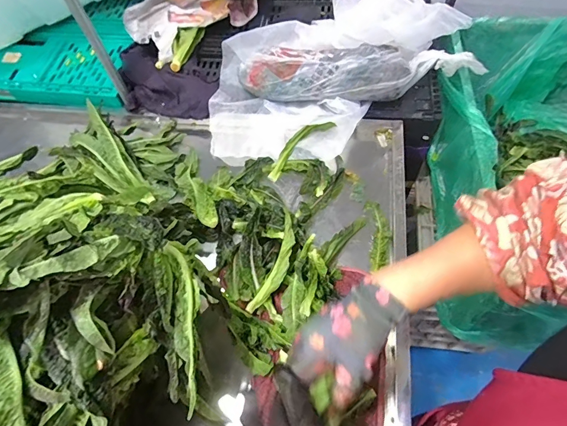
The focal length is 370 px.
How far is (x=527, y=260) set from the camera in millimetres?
320

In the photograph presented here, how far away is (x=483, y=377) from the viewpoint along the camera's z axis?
3.623 ft

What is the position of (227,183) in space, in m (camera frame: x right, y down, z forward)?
(-0.098, -0.051, 0.641)

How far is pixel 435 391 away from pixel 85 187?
115.1cm

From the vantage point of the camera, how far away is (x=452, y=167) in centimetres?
66.3

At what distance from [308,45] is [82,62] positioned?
0.484m

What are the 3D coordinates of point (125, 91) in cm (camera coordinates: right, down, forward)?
(-30.4, -23.3, 70.1)

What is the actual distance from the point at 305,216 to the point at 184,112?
0.323 metres

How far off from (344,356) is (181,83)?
60.4 cm

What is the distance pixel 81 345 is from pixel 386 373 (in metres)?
0.367

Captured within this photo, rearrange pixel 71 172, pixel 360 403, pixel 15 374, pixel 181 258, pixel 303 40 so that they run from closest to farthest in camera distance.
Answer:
pixel 15 374, pixel 181 258, pixel 360 403, pixel 71 172, pixel 303 40

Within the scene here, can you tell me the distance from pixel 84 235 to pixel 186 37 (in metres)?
0.591

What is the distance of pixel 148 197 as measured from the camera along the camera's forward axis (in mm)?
622

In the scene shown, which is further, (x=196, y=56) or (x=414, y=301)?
(x=196, y=56)

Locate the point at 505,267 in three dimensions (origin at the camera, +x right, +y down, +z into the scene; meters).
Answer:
(0.195, 0.048, 0.323)

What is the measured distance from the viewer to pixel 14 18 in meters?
0.756

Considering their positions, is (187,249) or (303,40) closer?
(187,249)

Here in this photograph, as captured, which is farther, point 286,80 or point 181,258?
point 286,80

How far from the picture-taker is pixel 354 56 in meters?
0.654

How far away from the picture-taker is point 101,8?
0.864 metres

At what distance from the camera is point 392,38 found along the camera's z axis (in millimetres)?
634

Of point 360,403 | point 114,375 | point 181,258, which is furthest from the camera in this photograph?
point 360,403

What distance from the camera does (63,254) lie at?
31.5cm
